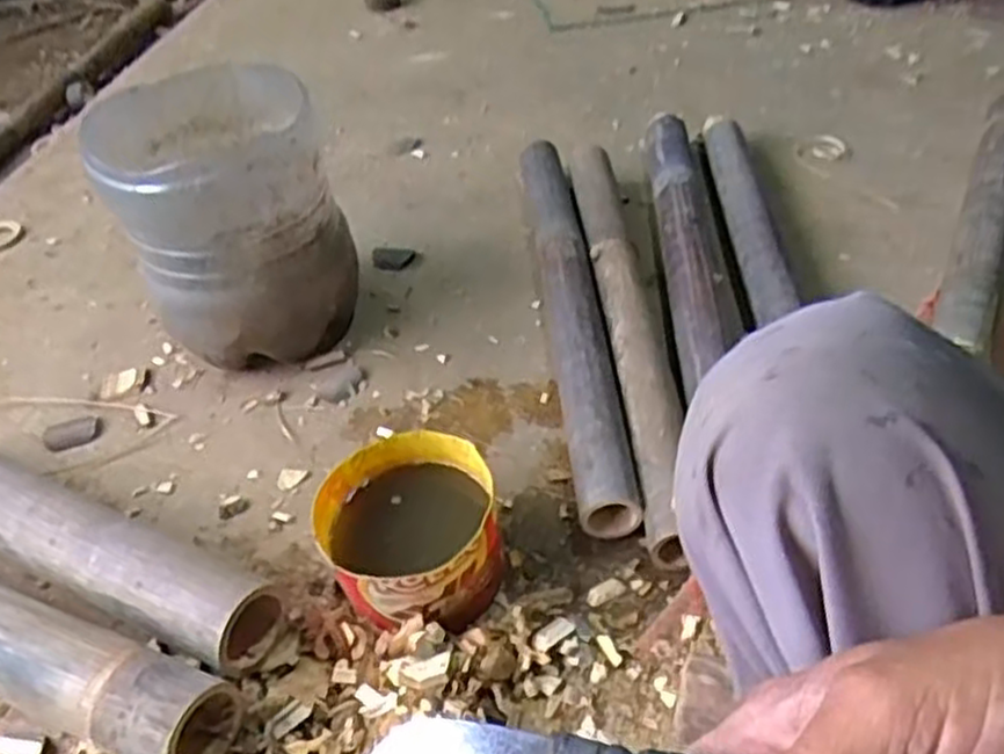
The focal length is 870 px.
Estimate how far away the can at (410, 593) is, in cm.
76.3
